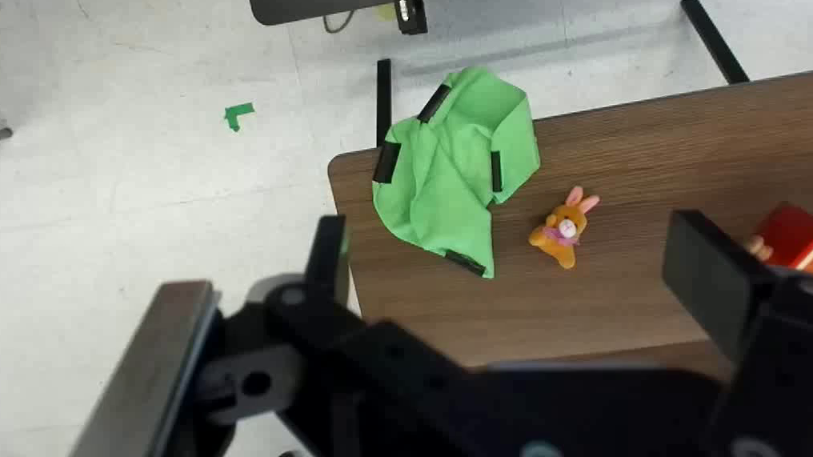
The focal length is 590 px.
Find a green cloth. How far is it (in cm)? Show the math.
Pixel: (451, 177)
Edge pixels: (423, 248), (493, 75)
Apparent span = sqrt((493 - 423)^2 + (248 - 75)^2) = 187 px
True span: about 21.3 cm
Distance = focal length * true span / apparent span = 590 * 21.3 / 187 = 67.2 cm
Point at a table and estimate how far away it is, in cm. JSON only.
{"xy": [658, 153], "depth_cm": 64.3}
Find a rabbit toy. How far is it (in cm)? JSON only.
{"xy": [563, 225], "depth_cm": 64.6}
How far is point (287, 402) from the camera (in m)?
0.105
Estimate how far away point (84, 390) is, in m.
1.765
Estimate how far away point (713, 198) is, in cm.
64.7
